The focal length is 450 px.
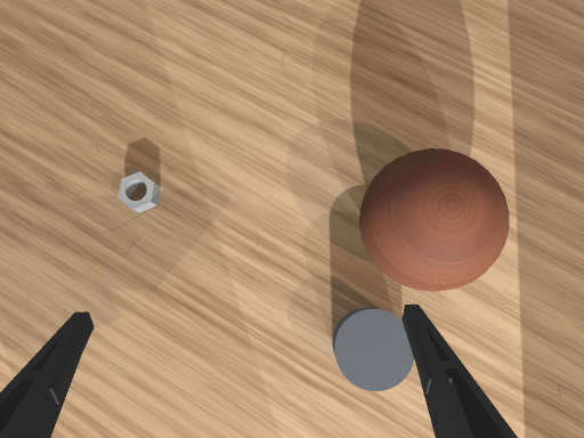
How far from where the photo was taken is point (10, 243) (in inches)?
8.54

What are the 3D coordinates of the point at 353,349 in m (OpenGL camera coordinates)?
(0.024, -0.052, -0.176)

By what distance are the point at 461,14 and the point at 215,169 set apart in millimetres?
146

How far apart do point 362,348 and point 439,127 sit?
11.2 cm

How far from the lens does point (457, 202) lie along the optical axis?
15.1 cm

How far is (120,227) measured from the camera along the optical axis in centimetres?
21.5

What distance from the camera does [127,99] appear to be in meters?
0.23

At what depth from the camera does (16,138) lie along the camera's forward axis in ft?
0.74

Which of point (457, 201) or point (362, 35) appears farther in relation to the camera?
point (362, 35)

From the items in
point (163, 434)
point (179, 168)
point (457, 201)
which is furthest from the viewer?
point (179, 168)

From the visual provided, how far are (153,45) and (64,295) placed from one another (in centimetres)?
13.3

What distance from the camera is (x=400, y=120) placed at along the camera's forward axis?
8.54 inches

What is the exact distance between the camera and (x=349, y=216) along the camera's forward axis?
21.0cm

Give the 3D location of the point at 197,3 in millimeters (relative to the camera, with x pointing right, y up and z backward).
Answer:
(-49, 113, -234)

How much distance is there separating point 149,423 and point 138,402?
11 millimetres

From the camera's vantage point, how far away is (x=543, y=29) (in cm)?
22.1

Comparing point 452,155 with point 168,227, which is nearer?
point 452,155
